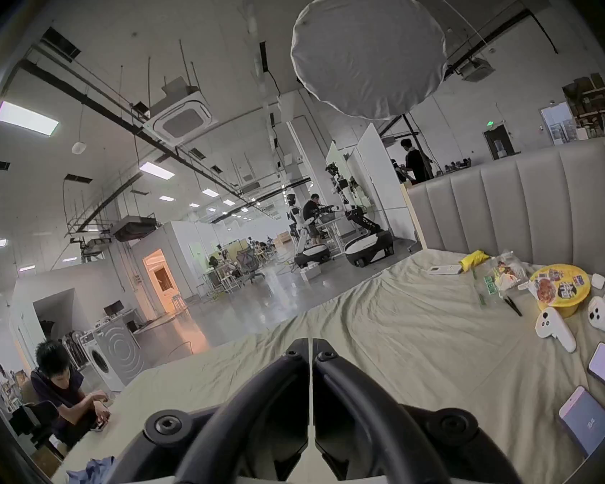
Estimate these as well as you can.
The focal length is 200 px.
As seen in the photo, which lies farther from the camera: the spot at x=156, y=364 or the spot at x=449, y=396? spot at x=156, y=364
Report the depth value at the spot at x=220, y=295. Measure in metres. Digits only. 5.40
Give an estimate of the distance between the spot at x=281, y=124 and the spot at x=156, y=364. Measure in metres. Digits only. 7.16
If you stretched a string from the spot at x=220, y=295 straight to the spot at x=166, y=171, how long would it be? Measure in metres. Digits only. 3.60
